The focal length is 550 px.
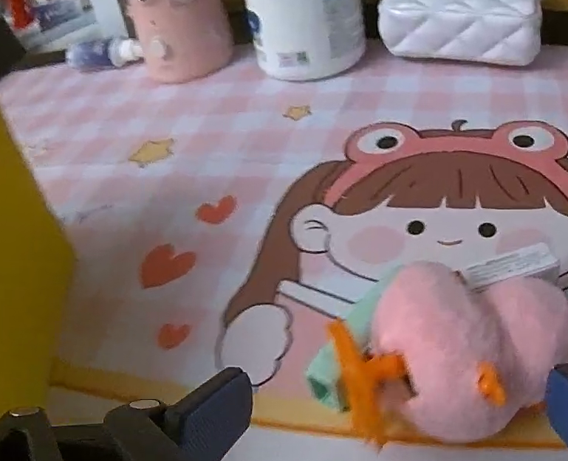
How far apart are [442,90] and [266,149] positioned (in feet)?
0.45

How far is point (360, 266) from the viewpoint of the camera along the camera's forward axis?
0.27 m

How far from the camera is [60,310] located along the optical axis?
0.29m

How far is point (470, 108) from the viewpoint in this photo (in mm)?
359

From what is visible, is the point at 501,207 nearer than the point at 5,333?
No

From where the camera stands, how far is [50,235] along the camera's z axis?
0.975 ft

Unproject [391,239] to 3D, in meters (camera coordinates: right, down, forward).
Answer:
(0.055, 0.005, 0.281)

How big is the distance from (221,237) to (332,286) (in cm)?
7.8

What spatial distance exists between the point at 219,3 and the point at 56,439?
17.61 inches

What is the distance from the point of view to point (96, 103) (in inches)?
19.57

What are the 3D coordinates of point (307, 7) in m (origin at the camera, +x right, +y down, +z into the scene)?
(0.012, -0.165, 0.387)

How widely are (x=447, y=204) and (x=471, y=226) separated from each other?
0.072 feet

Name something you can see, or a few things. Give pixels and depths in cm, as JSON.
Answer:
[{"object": "green-lidded tub", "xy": [300, 12], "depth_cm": 39.1}, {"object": "orange clip", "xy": [360, 374], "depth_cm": 17.7}, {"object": "pink heart plush", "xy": [466, 344], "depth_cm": 16.6}, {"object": "cartoon desk mat", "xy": [181, 95], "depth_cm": 46.4}, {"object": "small white box", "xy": [512, 264], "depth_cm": 20.9}, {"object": "white quilted bag", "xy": [460, 16], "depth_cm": 37.0}]

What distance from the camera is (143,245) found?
12.72 inches

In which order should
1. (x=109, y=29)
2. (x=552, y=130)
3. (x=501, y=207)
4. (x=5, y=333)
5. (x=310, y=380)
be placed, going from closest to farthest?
1. (x=310, y=380)
2. (x=5, y=333)
3. (x=501, y=207)
4. (x=552, y=130)
5. (x=109, y=29)

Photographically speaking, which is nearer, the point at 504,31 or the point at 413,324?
the point at 413,324

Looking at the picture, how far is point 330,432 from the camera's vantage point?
0.21 meters

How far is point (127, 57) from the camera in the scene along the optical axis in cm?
53.8
